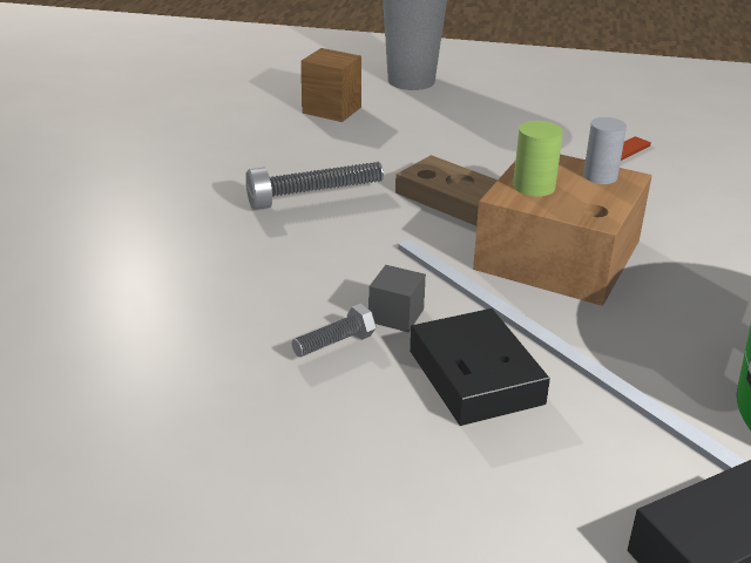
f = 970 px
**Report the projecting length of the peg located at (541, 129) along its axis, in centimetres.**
4 cm.

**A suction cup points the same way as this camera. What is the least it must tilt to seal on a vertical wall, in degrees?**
34 degrees.

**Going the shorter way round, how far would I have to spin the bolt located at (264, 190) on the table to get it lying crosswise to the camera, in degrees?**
19 degrees.

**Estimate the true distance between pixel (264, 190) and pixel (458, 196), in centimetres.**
14 cm.

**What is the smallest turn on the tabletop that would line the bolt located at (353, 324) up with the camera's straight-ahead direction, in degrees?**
53 degrees.

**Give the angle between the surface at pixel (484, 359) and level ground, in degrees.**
0 degrees.

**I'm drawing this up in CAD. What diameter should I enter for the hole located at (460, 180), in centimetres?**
2 cm.

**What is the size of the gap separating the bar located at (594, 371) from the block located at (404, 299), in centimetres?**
3 cm.

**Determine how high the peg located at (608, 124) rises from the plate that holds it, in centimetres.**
4 cm.

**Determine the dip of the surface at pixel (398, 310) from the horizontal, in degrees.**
90 degrees.

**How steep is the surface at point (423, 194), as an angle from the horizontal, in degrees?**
90 degrees.

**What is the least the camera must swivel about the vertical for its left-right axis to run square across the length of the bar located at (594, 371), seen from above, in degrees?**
38 degrees.

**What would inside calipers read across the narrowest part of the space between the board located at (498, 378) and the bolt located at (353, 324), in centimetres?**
2 cm.

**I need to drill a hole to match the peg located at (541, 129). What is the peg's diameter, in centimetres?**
3 cm.

